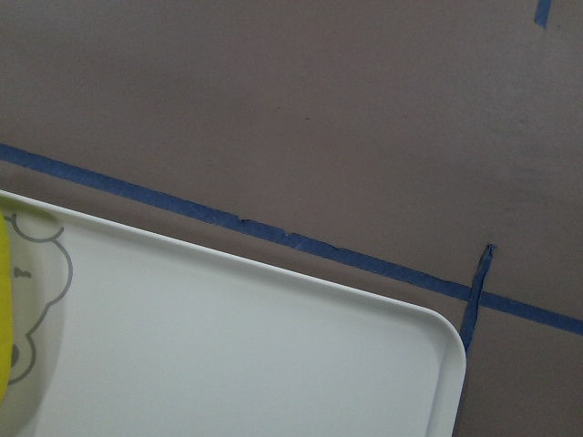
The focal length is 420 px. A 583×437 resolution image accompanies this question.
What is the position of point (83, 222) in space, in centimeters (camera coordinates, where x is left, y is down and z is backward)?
(12.7, 0.1, -25.7)

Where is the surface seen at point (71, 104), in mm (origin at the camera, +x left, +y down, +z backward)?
(140, -74, -268)

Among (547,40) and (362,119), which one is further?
(547,40)

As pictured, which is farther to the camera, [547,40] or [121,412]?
[547,40]

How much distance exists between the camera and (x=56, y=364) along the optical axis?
0.823 ft

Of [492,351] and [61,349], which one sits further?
[492,351]

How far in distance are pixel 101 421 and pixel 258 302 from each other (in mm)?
115

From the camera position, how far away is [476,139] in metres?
0.29

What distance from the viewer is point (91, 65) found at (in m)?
0.27

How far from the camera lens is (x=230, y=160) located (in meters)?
0.28

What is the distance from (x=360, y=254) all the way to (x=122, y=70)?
19.5cm

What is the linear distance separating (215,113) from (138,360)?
0.533 ft

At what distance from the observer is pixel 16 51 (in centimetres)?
26.7

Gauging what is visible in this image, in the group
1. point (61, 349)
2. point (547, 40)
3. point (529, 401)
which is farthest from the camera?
point (547, 40)

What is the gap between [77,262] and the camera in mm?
258

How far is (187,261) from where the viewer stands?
265mm

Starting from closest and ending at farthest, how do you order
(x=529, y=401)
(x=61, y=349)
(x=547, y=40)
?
(x=61, y=349) → (x=529, y=401) → (x=547, y=40)

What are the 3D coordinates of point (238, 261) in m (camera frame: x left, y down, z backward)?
(0.033, 0.025, -0.262)

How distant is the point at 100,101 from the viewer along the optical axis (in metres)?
0.27

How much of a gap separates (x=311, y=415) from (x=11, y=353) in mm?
183

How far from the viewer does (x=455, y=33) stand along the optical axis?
0.988 ft

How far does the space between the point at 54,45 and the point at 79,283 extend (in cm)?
15.3

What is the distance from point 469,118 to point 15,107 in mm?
298
